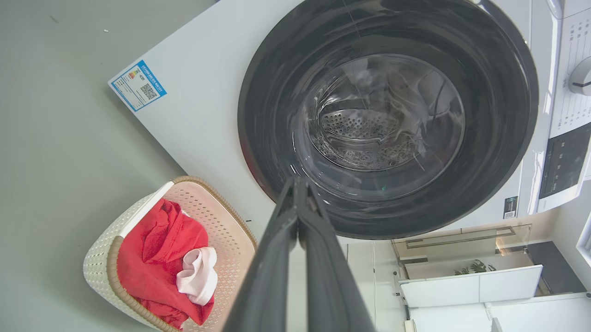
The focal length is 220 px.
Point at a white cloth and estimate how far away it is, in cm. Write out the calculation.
Position in the image: (197, 275)
Opposite edges: (189, 299), (208, 247)
Size in pixels = √((208 - 189)² + (299 - 247)²) = 55 px
Real size ≈ 10.7 cm
Depth = focal length · real size / size in pixels = 220 · 10.7 / 55 = 42.8 cm
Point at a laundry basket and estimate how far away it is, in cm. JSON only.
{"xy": [187, 190], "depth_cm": 43.8}
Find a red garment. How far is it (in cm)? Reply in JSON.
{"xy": [167, 234], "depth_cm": 42.9}
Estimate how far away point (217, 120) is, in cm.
43.6
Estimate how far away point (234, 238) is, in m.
0.532
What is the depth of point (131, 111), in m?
0.466
